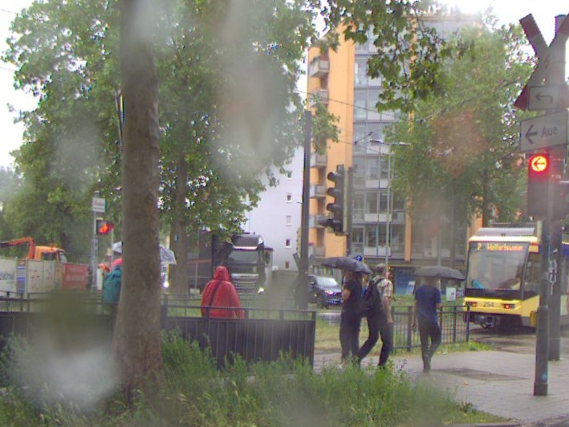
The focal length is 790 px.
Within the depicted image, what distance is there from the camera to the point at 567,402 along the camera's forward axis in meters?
9.73

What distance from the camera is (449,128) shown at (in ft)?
165

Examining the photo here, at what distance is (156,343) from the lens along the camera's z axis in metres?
7.46

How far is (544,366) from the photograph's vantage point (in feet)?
44.0

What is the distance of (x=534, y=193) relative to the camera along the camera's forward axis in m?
10.9

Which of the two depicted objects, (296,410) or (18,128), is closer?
(296,410)

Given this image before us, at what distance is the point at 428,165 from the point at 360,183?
40.4 ft

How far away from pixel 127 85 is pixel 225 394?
2876 millimetres

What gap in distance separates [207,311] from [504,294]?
1613cm

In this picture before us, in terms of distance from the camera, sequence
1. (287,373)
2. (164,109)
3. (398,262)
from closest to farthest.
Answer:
(287,373)
(164,109)
(398,262)

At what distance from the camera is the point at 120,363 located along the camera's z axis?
22.4 feet

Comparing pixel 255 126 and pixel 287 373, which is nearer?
pixel 287 373

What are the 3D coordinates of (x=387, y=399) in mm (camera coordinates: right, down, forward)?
(1062, 1864, 8175)

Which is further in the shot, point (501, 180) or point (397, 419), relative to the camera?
point (501, 180)

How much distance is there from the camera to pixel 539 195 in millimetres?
10873

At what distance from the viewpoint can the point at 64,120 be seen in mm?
27977

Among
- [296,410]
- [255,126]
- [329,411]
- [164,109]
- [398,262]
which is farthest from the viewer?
[398,262]

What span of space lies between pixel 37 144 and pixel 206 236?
10637 millimetres

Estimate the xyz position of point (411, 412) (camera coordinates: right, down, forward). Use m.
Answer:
(1.29, 1.96, 8.03)

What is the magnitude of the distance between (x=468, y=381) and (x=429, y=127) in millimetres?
40064

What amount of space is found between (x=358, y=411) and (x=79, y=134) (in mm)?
20631

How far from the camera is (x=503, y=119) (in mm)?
11083

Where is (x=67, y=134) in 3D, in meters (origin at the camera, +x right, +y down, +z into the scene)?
(-8.16, -2.85, 29.60)
